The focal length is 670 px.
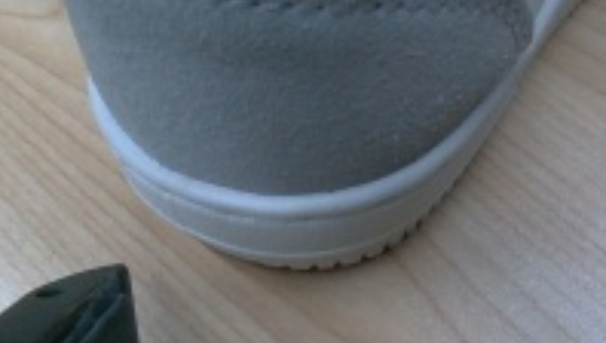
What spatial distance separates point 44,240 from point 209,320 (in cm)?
3.2

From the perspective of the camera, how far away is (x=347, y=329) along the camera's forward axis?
0.102 meters

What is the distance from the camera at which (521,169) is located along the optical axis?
11.3cm

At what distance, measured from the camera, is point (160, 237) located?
0.114 metres

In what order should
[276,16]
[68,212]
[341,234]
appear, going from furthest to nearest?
[68,212] > [341,234] > [276,16]

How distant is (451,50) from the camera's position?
79 mm

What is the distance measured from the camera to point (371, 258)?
0.352ft

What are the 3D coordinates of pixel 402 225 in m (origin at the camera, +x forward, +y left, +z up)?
(0.099, -0.015, -0.008)

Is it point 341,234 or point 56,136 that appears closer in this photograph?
point 341,234

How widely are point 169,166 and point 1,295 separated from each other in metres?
0.041

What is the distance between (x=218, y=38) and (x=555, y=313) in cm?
6.5

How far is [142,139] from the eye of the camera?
92 mm

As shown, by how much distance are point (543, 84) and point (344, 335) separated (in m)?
0.061

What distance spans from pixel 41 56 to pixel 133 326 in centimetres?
7.4

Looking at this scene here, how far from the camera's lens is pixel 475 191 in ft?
0.367

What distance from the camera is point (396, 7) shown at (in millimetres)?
72

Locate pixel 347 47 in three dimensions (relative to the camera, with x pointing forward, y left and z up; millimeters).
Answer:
(73, -5, 13)

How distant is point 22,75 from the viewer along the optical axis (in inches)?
5.36

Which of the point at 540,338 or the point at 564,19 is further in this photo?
the point at 564,19

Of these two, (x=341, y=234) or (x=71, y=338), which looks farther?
(x=341, y=234)

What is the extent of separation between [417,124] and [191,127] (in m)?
0.028

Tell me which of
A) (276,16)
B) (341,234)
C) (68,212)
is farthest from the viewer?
(68,212)

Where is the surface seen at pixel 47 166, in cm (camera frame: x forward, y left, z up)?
(12.4, 4.4, 0.0)
